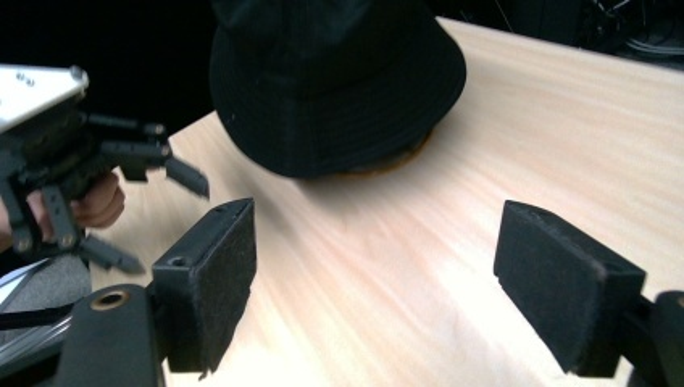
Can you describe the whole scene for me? A black bucket hat sits on a pale wood-grain table, with something brownish just visible under its edge. Two dark gripper jaws frame the foreground, and a second black gripper with part of a hand is on the left. The background is dark, with some cables at the top right.
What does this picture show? It shows a black bucket hat on a light wooden table, seen from between the dark jaws of a gripper.
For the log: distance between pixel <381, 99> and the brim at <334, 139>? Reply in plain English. distance from pixel <381, 99> to the brim at <334, 139> is roughly 5.2 centimetres
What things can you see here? A black bucket hat, a light wooden table, black gripper jaws, another hand-held gripper with part of a hand, and some cables.
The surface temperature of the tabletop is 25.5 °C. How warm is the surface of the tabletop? 25.5 °C
